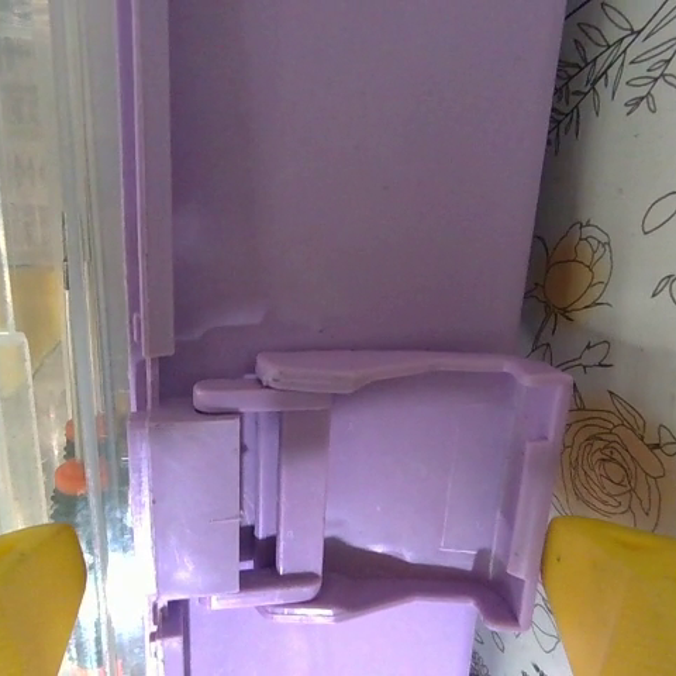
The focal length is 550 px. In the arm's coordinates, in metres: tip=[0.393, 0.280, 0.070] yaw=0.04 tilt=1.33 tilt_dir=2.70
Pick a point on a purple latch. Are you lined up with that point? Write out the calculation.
Purple latch: pixel (373, 479)
Going straight down, the gripper lands at: (313, 547)
Gap right in the image ≈ 0.004 m
Gap up in the image ≈ 0.012 m
Image right, in the arm's axes = (cos(yaw), sin(yaw)) = (cos(0.04), sin(0.04)) = (0.999, 0.040)
Image up, in the arm's axes = (-sin(yaw), cos(yaw)) = (-0.040, 0.999)
Move = gap right × image right + gap up × image up = 0.004 × (0.999, 0.040) + 0.012 × (-0.040, 0.999) = (0.004, 0.012) m
Target = tip + move = (0.393, 0.280) + (0.004, 0.012) = (0.397, 0.292) m
Distance to move = √(0.004² + 0.012²) = 0.013 m
Lined up (within 0.02 m)? 0.013 < 0.02, so yes
